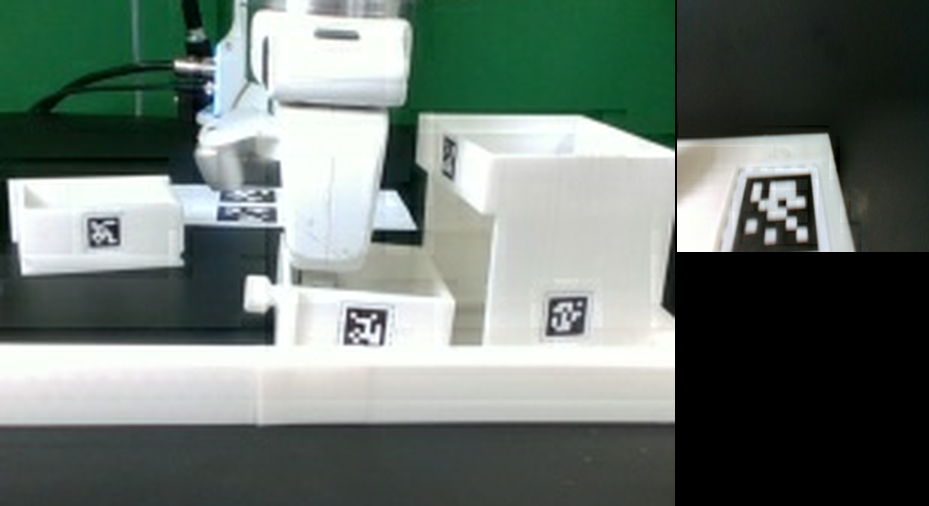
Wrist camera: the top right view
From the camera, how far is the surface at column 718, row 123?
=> 3.5 in
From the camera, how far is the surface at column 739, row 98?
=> 3.5 in
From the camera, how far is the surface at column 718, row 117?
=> 3.5 in
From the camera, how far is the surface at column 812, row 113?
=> 3.5 in
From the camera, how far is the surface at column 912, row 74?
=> 3.4 in
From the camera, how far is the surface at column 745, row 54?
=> 3.3 in
